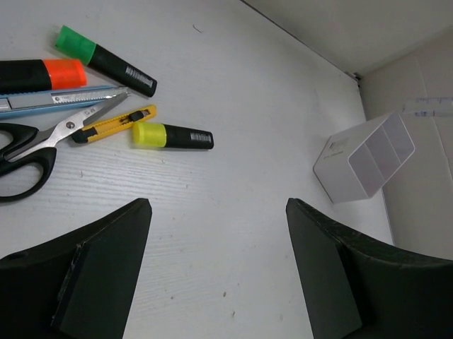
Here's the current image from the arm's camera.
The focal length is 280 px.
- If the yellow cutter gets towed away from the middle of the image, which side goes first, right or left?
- left
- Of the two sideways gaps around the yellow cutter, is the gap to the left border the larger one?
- no
